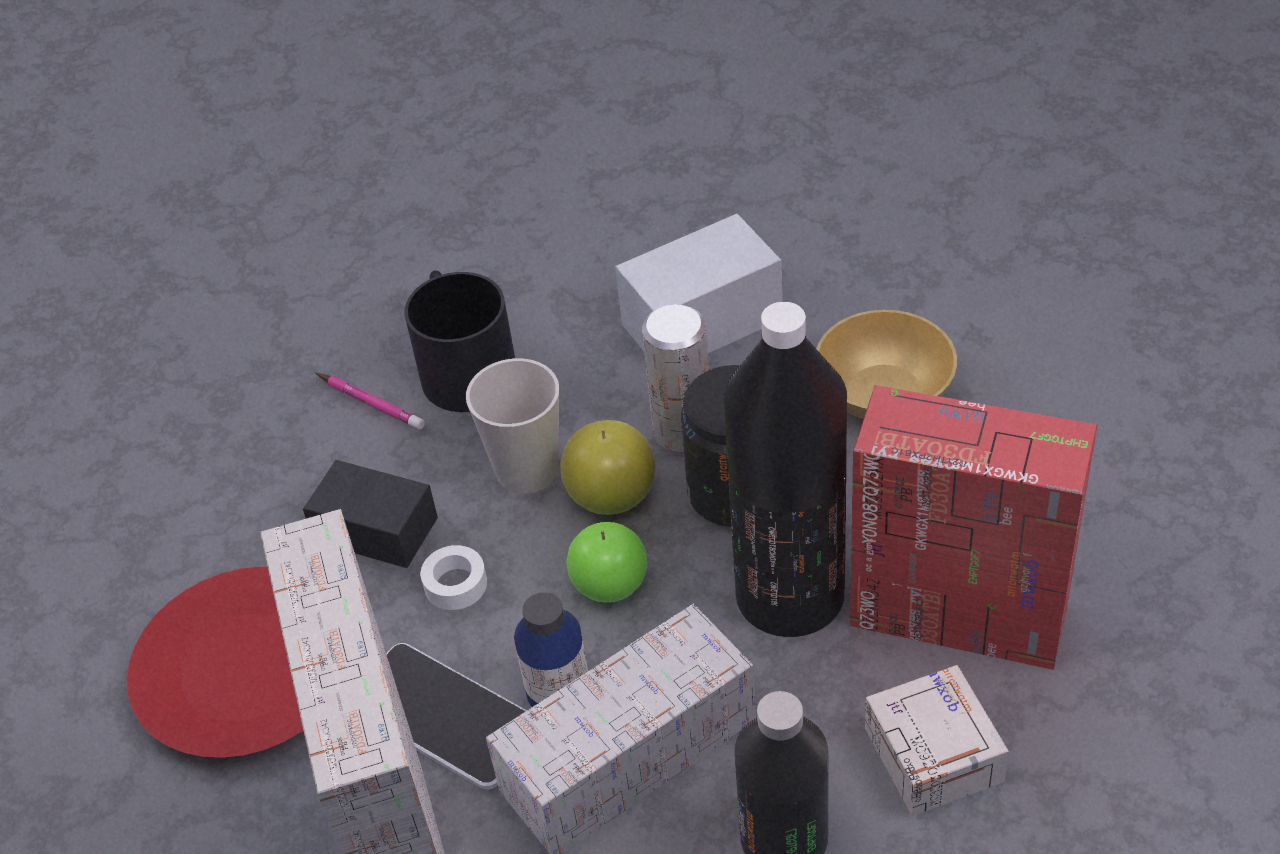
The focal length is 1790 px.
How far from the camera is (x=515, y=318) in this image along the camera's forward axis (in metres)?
1.688

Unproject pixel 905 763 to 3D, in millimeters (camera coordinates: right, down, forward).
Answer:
(191, 242, 1283)

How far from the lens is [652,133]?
1.860 meters

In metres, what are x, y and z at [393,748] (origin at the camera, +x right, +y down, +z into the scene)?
(-0.140, 0.183, 1.016)

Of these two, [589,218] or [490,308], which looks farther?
[589,218]

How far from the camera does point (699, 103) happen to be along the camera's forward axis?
188.8 centimetres

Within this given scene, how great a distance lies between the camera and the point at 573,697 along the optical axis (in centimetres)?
130.4

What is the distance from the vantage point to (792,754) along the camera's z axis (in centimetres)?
118.6

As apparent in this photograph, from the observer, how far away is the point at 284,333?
169.8 centimetres

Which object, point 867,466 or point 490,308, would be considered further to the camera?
point 490,308

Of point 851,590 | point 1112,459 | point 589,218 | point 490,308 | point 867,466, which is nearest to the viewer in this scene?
point 867,466

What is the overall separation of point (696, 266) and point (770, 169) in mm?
245

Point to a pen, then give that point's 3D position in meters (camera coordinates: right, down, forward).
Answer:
(373, 401), at (-0.241, -0.023, 1.616)

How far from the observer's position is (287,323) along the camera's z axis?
170.7cm

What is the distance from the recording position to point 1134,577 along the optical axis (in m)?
1.431

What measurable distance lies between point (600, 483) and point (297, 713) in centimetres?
30.3

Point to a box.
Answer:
(347, 693)

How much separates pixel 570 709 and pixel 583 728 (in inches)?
0.76

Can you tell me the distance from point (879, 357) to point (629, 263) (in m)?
0.240
